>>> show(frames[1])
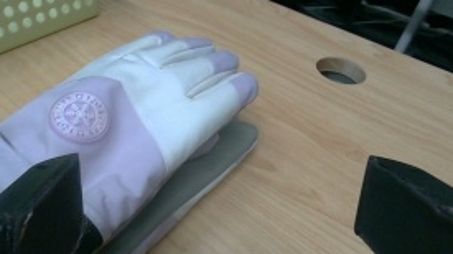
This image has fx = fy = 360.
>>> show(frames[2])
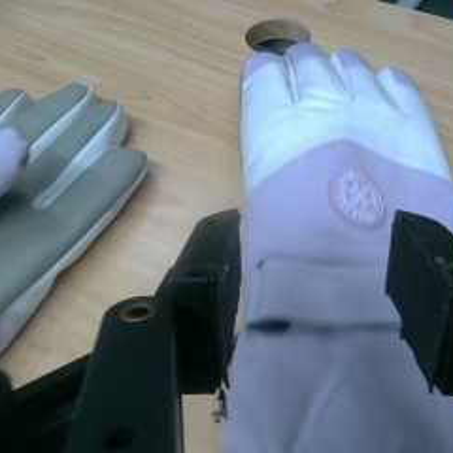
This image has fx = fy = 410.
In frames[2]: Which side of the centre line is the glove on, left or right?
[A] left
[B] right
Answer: [B]
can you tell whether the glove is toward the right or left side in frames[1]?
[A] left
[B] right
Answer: [A]
